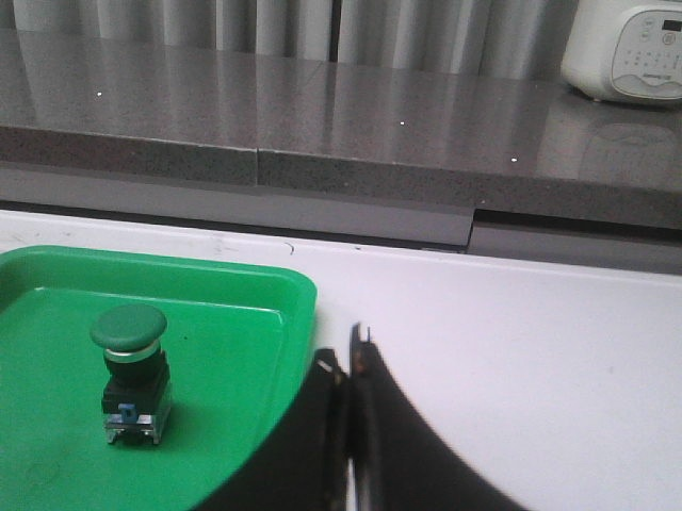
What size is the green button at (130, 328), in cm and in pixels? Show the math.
Actual size ≈ 3.7 cm
Opposite edges: (92, 328), (165, 328)
Apparent size = 165 - 92 = 73 px
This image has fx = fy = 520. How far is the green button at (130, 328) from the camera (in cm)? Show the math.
Distance = focal length · actual size / apparent size = 520 · 3.7 / 73 = 26.4 cm
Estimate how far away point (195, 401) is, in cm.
34.3
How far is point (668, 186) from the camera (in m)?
0.525
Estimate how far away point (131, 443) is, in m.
0.309
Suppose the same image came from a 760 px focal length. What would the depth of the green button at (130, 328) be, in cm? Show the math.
Distance = focal length · actual size / apparent size = 760 · 3.7 / 73 = 38.5 cm
